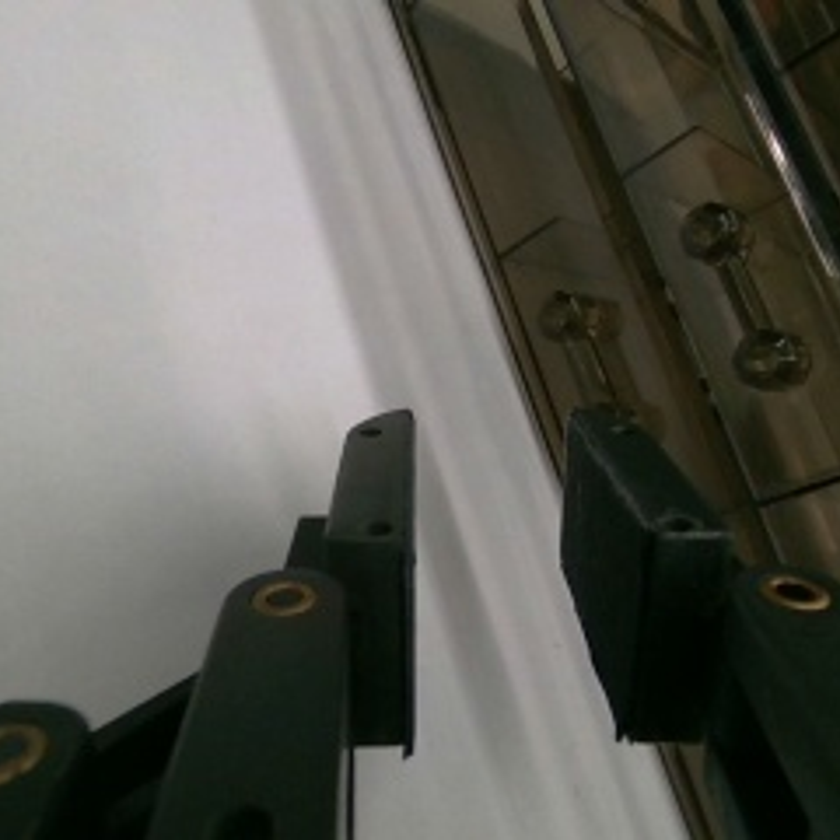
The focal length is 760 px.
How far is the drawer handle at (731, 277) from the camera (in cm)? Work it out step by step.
True size ≈ 3.5 cm
Edges: (697, 208), (785, 387)
Apparent size = √((785 − 697)² + (387 − 208)²) = 199 px
Depth = focal length × true size / apparent size = 760 × 3.5 / 199 = 13.4 cm
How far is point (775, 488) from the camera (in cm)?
13.8
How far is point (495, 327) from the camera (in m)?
0.173
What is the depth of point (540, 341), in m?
0.167
